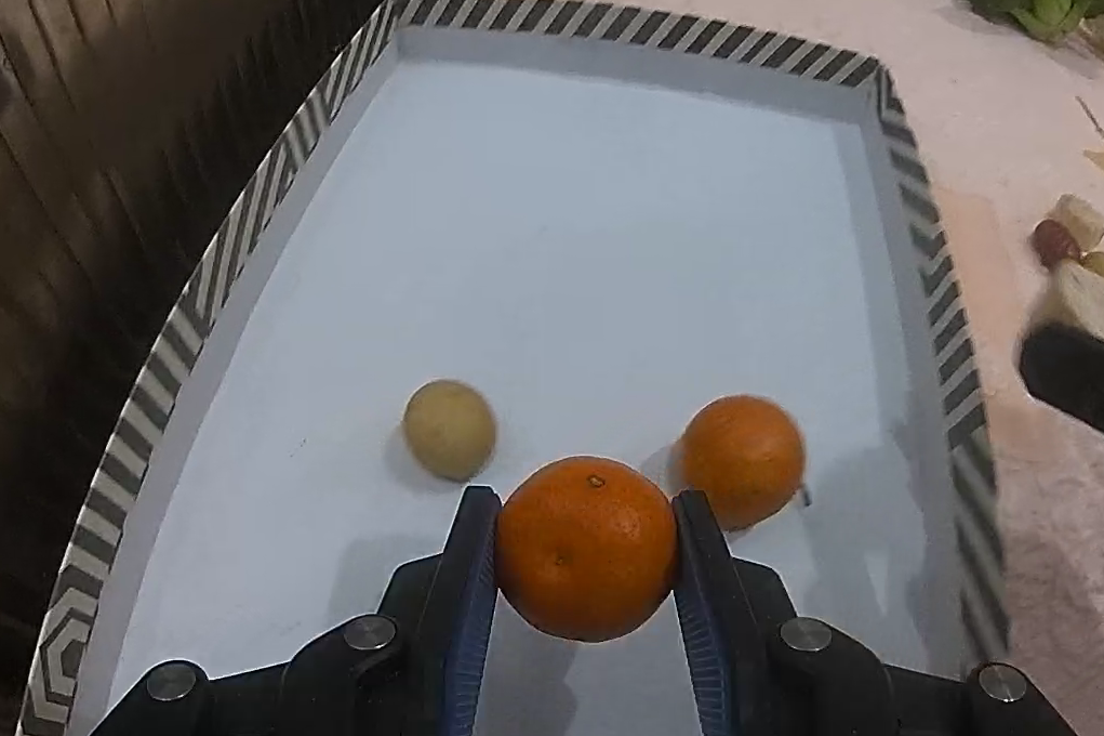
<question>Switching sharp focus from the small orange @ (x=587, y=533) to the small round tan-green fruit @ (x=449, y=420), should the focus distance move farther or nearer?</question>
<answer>farther</answer>
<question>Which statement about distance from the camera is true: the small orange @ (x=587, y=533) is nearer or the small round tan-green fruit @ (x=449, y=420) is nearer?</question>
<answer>the small orange is nearer</answer>
